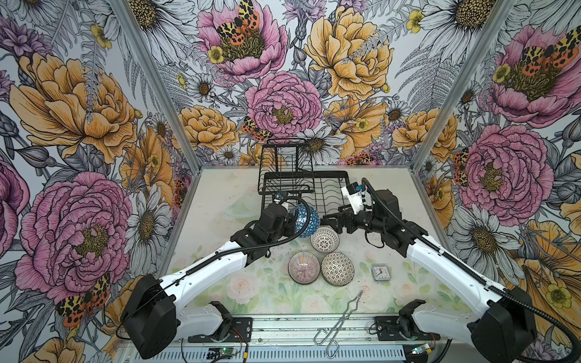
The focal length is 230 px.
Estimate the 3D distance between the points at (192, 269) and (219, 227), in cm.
56.0
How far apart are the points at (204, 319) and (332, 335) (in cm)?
41.8
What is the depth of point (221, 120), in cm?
106.0
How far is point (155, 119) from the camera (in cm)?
92.6
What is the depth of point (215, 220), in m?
1.04
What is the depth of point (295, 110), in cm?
102.6
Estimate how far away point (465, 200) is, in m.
0.92
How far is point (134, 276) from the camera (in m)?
0.80
